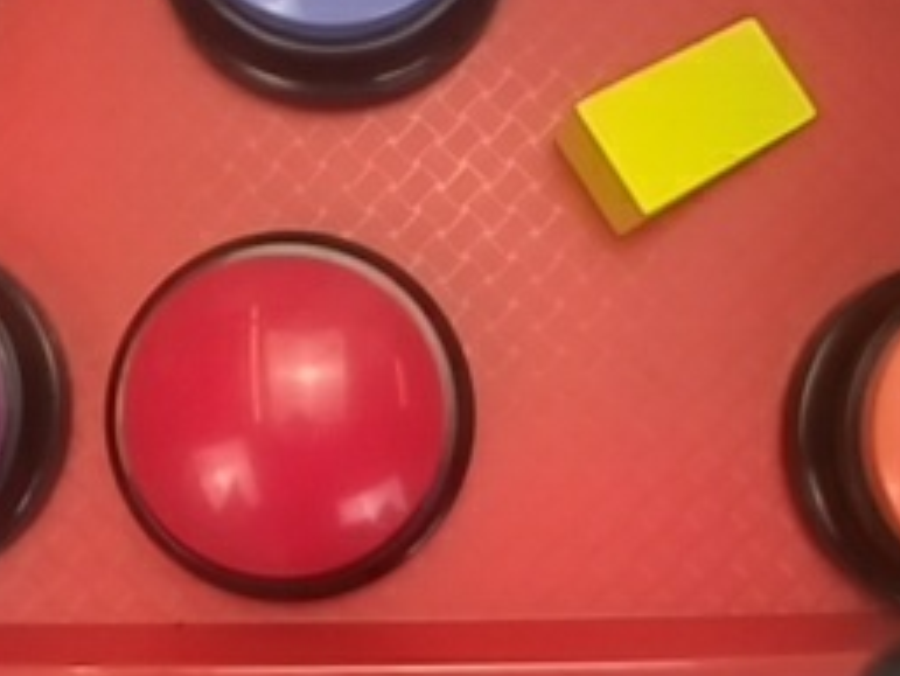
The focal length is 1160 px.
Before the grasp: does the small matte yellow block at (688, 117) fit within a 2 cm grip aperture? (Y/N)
N

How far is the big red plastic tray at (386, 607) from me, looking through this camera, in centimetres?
about 28 cm

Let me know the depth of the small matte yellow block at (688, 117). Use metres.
about 0.27 m

